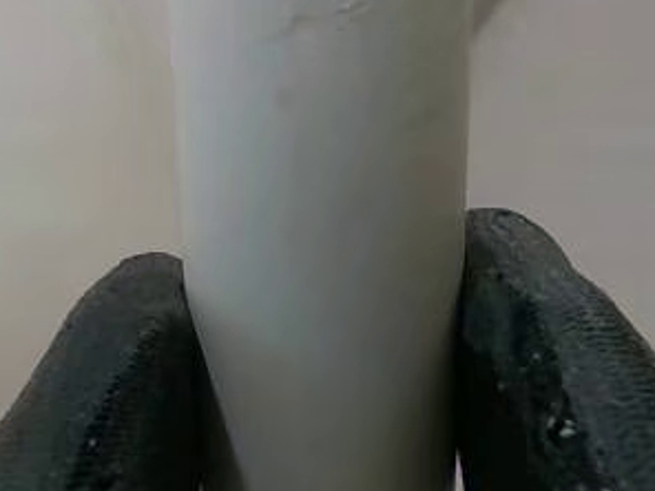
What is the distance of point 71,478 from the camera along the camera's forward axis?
0.204 feet

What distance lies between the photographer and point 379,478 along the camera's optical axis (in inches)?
3.31

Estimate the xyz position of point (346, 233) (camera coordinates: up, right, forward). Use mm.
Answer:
(1, 1, 75)

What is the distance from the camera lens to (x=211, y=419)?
0.277 ft

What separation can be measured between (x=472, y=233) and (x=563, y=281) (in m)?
0.01

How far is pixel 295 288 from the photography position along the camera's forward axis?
7.7 centimetres

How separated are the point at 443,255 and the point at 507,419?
1.5 centimetres

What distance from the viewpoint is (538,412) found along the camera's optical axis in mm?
70

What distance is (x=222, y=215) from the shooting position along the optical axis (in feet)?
0.25

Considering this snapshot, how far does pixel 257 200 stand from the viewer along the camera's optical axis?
0.246 feet

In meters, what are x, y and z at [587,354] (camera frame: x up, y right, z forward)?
(-0.008, 0.019, 0.069)

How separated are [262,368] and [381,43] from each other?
3.0 centimetres

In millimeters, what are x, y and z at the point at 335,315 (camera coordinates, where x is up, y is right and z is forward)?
(-6, 0, 77)

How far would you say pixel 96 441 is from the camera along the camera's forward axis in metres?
0.07

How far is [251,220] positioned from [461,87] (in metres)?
0.02

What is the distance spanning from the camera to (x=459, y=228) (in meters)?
0.08

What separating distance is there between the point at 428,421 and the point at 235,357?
19 mm
